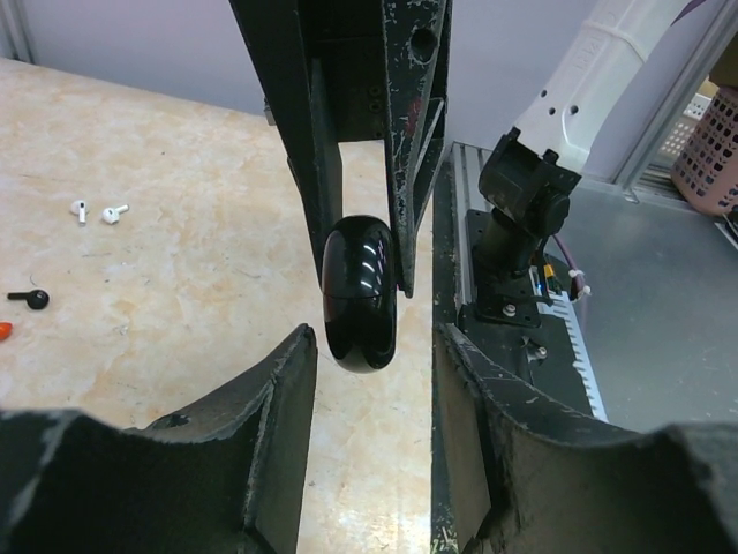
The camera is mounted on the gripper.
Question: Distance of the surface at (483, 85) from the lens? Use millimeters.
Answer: About 701 millimeters.

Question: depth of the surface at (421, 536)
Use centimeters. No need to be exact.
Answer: About 30 centimeters.

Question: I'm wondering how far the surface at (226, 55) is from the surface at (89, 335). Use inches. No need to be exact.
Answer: About 21 inches.

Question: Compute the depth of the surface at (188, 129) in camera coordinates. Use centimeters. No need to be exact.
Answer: About 63 centimeters.

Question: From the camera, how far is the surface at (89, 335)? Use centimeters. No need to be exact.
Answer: About 36 centimeters.

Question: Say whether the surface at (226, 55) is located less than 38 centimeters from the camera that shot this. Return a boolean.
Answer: False

